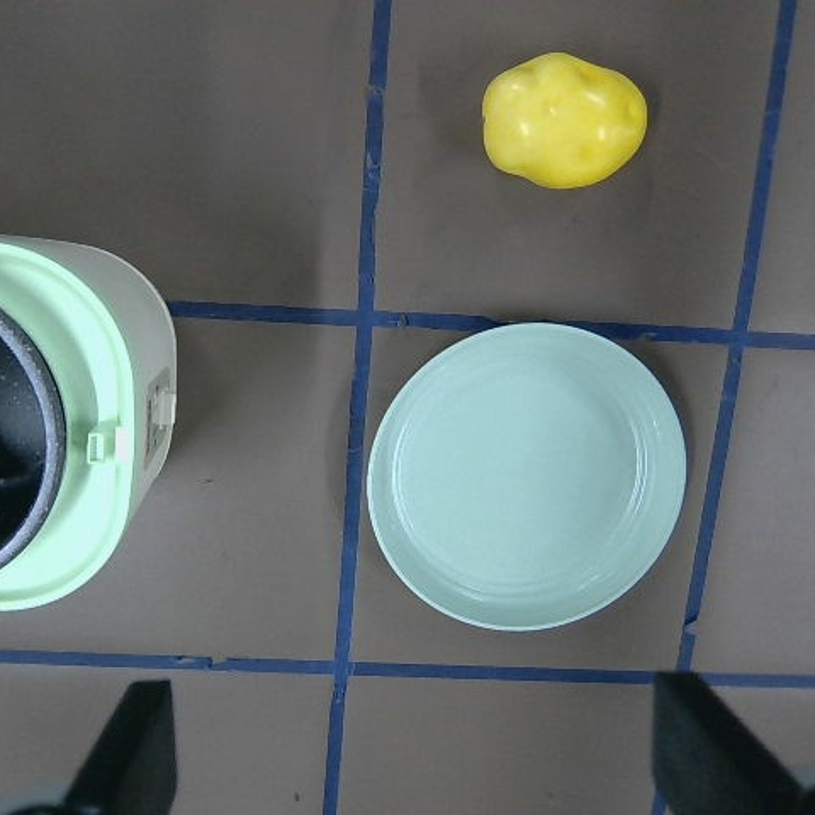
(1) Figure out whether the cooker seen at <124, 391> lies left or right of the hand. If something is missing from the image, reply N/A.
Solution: Left, judging by the image.
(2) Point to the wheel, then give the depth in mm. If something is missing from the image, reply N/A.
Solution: N/A
